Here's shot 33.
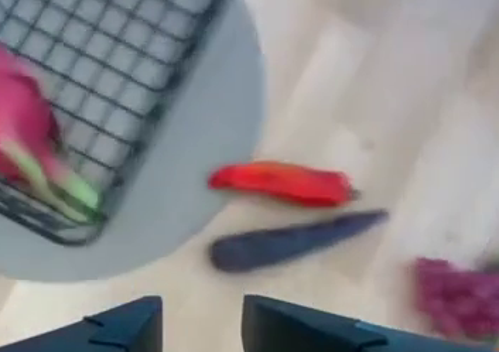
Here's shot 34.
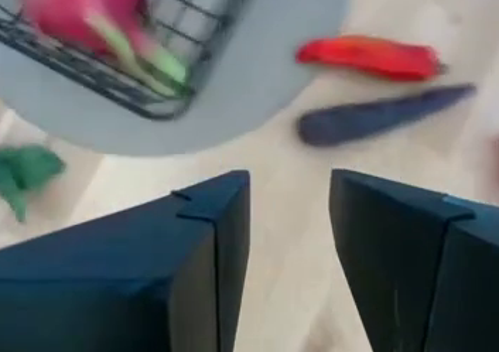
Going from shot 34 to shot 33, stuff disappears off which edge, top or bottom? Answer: bottom
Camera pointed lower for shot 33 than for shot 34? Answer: no
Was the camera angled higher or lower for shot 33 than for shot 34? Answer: higher
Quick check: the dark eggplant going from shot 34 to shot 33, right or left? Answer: left
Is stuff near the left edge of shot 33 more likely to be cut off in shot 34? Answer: no
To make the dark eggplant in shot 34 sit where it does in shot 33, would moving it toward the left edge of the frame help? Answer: yes
